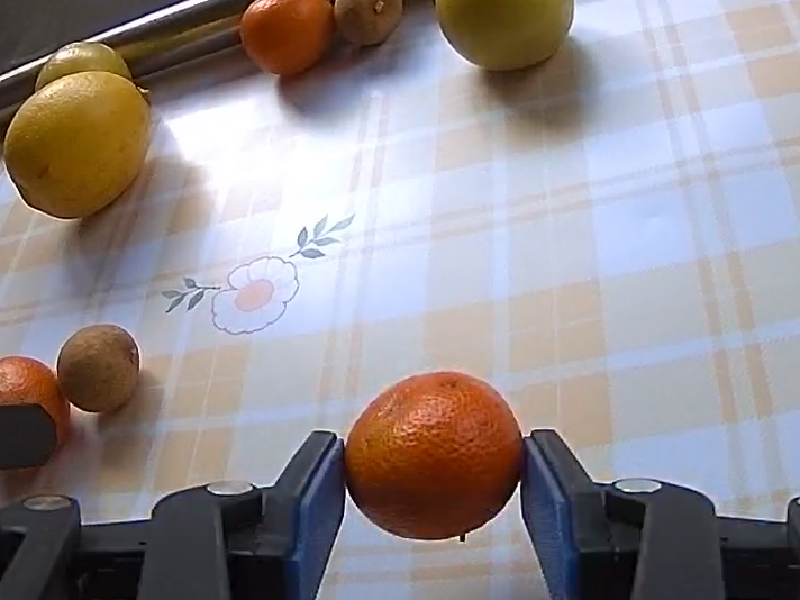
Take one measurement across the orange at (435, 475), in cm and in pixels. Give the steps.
Actual size ≈ 2.8 cm
Edge pixels: (427, 373), (440, 538)
Size in pixels = √((440 - 427)² + (538 - 373)²) = 166 px
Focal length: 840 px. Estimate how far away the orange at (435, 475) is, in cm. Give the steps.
Depth = focal length × actual size / size in pixels = 840 × 2.8 / 166 = 14.2 cm
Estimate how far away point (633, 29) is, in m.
0.283
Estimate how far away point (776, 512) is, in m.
0.163
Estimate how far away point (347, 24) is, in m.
0.323
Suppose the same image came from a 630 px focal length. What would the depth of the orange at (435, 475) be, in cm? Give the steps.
Depth = focal length × actual size / size in pixels = 630 × 2.8 / 166 = 10.6 cm
